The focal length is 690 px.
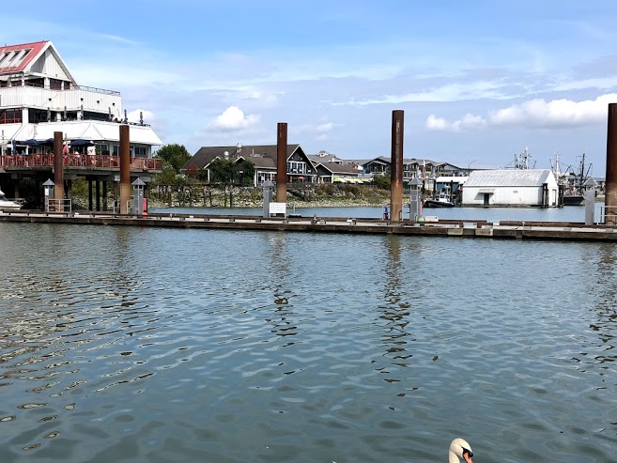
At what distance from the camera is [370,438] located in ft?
27.5

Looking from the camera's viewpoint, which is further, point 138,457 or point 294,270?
point 294,270

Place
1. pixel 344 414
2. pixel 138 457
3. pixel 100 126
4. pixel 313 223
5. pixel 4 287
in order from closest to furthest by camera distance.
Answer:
pixel 138 457, pixel 344 414, pixel 4 287, pixel 313 223, pixel 100 126

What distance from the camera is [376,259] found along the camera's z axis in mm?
28799

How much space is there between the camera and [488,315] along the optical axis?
16.4m

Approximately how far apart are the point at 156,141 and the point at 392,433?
198 feet

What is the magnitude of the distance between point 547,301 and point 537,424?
10189 millimetres

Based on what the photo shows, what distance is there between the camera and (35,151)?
6095 cm

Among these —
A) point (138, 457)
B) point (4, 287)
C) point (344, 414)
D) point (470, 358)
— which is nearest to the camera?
point (138, 457)

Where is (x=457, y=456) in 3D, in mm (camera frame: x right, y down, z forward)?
(1455, 2201, 6711)

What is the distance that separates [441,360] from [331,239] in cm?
2734

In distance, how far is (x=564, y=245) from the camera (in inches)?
1397

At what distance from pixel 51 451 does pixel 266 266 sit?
1834 cm

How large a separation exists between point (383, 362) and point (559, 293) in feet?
33.1

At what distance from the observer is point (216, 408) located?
9.41 m

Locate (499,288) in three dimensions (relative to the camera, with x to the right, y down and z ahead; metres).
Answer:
(5.69, 1.72, 20.72)

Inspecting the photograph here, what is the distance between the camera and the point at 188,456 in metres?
7.80

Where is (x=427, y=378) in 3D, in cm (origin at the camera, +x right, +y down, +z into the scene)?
(190, 234, 1100)

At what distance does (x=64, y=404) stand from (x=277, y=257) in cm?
1990

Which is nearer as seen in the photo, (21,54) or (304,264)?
(304,264)

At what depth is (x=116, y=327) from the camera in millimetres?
14405

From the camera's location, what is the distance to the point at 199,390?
401 inches
